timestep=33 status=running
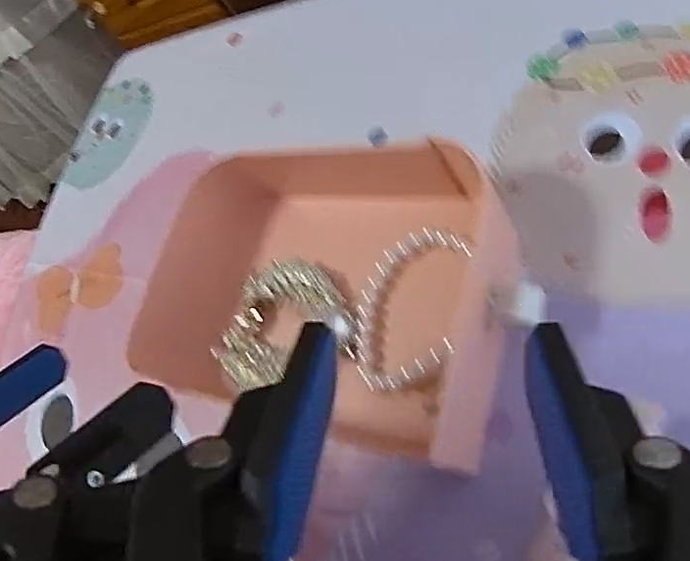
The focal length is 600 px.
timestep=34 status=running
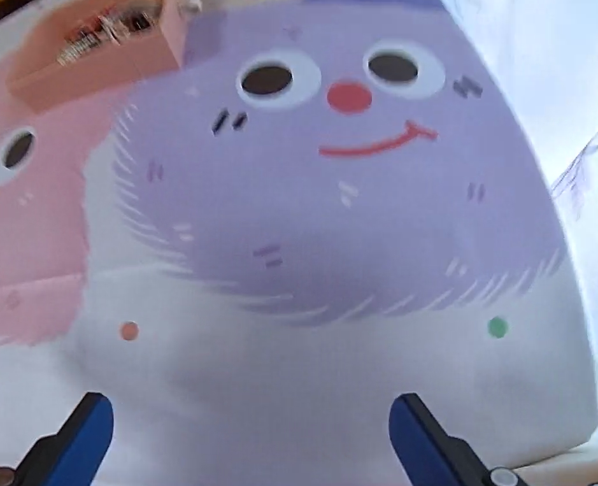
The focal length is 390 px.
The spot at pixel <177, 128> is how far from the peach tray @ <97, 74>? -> ~10.5 cm
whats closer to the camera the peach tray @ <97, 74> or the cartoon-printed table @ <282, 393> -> the cartoon-printed table
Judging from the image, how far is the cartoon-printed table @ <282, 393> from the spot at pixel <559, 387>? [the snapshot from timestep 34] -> ~17.6 cm
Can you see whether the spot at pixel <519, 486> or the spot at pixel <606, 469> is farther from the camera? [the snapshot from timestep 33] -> the spot at pixel <519, 486>
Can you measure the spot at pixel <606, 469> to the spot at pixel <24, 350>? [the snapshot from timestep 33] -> ~45.8 cm
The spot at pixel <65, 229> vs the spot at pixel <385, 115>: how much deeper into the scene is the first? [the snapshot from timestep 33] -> ~12.6 cm
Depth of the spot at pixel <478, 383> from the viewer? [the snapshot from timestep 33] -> ~22.4 cm
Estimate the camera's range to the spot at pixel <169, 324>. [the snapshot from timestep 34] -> ~22.7 cm
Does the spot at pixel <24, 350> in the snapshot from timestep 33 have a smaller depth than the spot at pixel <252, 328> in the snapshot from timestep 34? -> no
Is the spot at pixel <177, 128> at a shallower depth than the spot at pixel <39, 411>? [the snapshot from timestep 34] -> no
